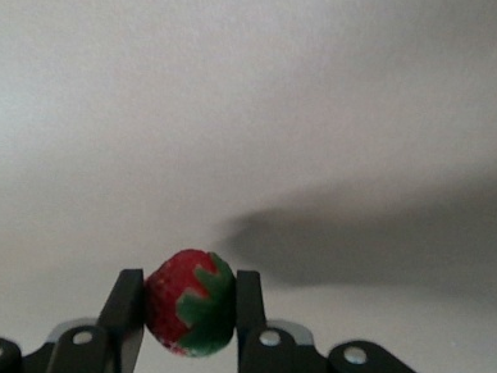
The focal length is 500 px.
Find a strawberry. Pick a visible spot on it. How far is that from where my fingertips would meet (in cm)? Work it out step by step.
Where the fingertips would meet: at (192, 300), depth: about 16.4 cm
Strawberry: at (191, 291), depth: about 14.4 cm
Ahead = object depth - fingertip depth = 14.4 - 16.4 = -2.0 cm
Right of the fingertips: about 0.1 cm
Down from the fingertips: about -1.0 cm
Straight-line distance = sqrt(ahead^2 + right^2 + down^2) = sqrt((-2.0)^2 + 0.1^2 + (-1.0)^2) = 2.2 cm
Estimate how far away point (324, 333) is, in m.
0.188
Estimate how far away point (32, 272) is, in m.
0.252
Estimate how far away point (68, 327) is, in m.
0.134
